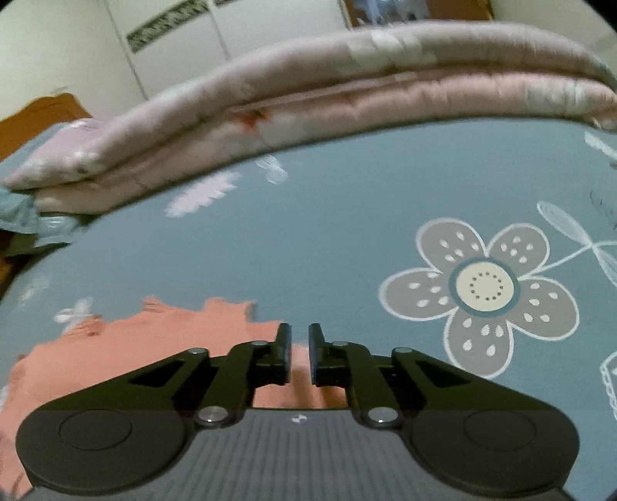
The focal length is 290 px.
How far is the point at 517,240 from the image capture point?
0.210 meters

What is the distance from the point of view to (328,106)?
445 mm

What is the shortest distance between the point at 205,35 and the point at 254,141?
5.738 feet

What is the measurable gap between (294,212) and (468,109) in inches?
15.06

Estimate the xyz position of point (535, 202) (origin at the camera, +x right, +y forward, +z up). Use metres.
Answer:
(0.259, 0.231, 0.068)

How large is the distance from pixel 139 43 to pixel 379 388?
249.9cm

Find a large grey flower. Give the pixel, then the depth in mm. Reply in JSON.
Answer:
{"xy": [482, 293], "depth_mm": 193}

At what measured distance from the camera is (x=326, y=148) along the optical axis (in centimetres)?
45.6

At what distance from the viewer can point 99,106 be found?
1.311 m

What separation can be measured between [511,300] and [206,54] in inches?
86.35

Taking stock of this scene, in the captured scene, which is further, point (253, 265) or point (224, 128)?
point (224, 128)

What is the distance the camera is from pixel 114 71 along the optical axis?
1.386 metres

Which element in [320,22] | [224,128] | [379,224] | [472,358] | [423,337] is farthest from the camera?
[320,22]

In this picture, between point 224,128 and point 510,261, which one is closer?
point 510,261

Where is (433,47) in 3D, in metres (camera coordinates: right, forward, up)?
(0.231, 0.352, 0.378)

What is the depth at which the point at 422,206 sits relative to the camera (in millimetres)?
284

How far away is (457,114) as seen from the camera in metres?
0.409

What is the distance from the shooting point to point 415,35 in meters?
0.349
